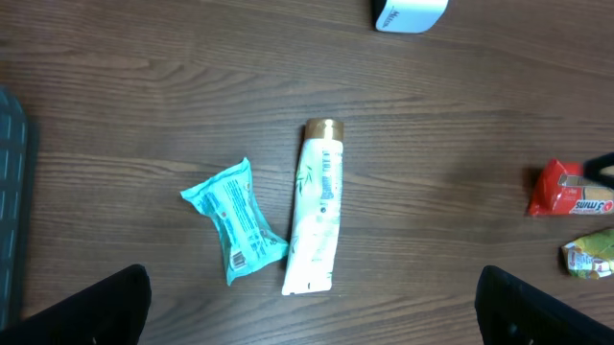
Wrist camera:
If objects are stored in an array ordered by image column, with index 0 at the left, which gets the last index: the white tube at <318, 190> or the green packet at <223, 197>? the white tube
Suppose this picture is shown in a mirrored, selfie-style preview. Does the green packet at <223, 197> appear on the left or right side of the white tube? right
